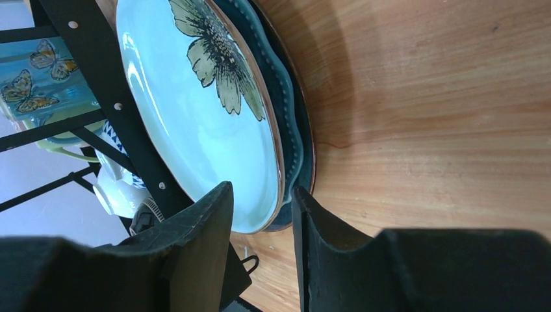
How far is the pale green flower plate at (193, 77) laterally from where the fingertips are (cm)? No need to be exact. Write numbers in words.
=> Left by five centimetres.
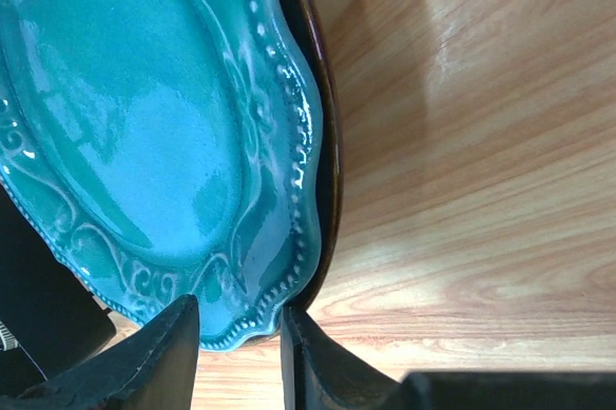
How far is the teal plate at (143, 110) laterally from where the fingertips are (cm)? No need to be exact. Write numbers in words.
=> Left by four centimetres.
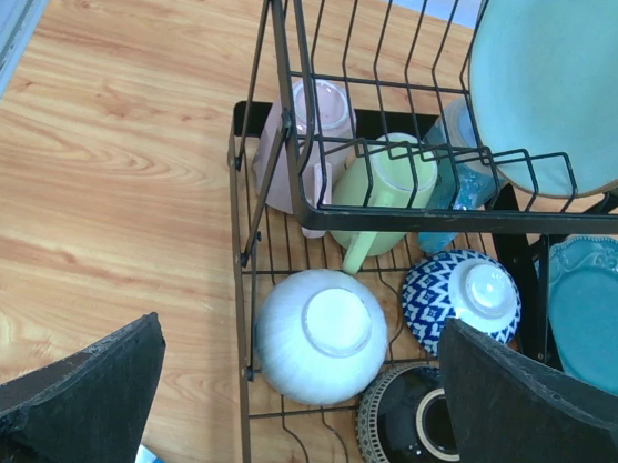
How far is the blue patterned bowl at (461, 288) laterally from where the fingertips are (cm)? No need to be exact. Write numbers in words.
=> Right by fourteen centimetres.
